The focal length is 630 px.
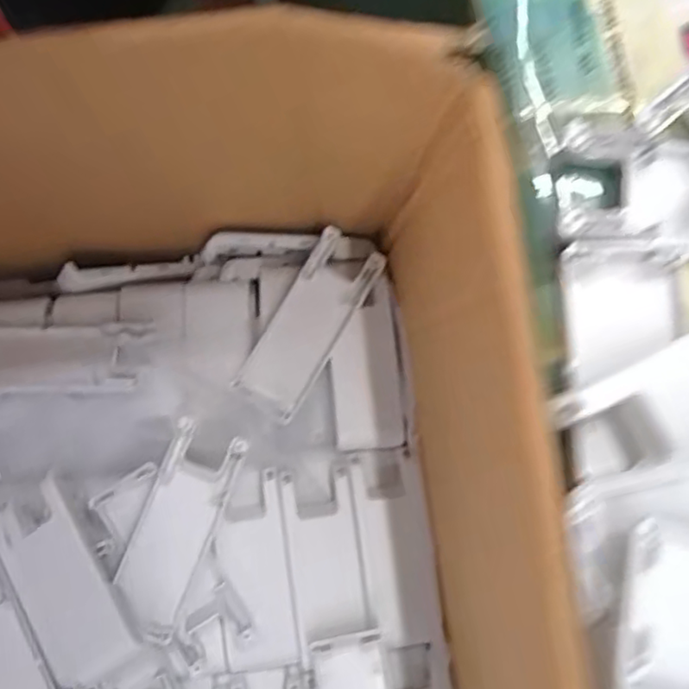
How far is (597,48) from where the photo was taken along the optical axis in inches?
9.03

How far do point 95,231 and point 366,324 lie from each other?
0.17m

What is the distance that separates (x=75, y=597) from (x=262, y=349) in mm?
158

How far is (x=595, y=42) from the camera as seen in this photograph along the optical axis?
229 millimetres

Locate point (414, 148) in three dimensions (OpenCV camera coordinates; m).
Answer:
(0.026, -0.076, 0.242)

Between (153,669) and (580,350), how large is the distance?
0.27 m

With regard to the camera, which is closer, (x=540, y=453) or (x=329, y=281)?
(x=540, y=453)

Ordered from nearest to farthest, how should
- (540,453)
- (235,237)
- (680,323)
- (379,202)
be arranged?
(540,453), (680,323), (379,202), (235,237)

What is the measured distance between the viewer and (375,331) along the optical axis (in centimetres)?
36.2

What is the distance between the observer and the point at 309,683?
339 millimetres

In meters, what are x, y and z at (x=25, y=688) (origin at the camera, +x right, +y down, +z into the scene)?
(-0.163, 0.175, 0.324)

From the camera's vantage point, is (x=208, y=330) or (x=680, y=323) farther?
(x=208, y=330)

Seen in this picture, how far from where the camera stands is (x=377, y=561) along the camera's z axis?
0.35m

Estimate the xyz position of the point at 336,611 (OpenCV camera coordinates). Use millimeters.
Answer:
(-5, 140, 341)

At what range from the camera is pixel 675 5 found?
233mm

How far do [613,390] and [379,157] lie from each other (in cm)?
12.8

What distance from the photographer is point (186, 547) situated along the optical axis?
1.080 ft

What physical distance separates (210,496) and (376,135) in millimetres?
202

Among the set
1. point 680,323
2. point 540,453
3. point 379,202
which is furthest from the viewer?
point 379,202

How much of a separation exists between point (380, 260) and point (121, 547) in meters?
0.20

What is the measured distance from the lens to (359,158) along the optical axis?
0.26 meters

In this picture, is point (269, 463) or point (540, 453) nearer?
point (540, 453)

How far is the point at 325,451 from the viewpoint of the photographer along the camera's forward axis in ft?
1.19
